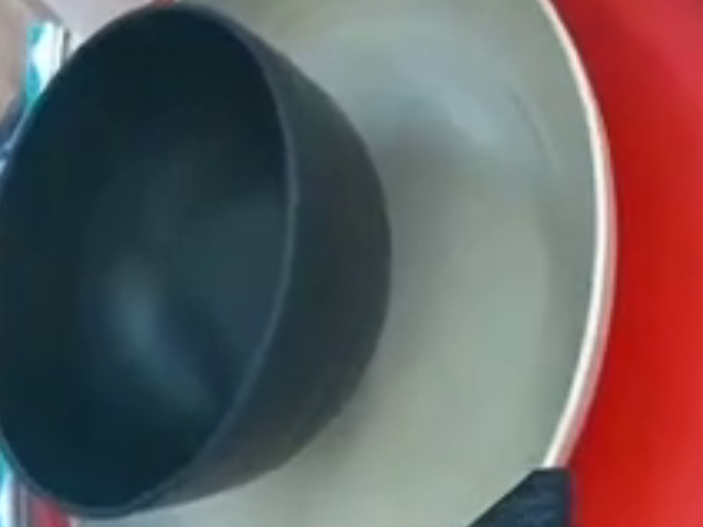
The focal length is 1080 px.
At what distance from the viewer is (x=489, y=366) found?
32.3cm

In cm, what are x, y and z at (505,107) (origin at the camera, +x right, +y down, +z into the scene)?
(4.8, -4.8, 33.2)

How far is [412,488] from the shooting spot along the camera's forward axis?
1.097 feet

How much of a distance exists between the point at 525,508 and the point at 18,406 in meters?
0.303

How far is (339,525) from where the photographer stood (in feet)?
1.156

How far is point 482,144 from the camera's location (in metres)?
0.340

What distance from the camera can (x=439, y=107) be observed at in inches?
13.98

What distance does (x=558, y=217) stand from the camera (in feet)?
1.008

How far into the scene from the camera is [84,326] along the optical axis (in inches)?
15.36

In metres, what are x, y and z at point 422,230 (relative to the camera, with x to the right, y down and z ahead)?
(0.024, -0.011, 0.352)

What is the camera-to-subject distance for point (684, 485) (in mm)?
278

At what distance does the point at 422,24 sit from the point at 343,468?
0.145 metres

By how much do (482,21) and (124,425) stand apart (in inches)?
6.78

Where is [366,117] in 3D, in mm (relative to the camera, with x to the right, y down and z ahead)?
(7, -49, 376)

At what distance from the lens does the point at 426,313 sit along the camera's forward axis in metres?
0.346
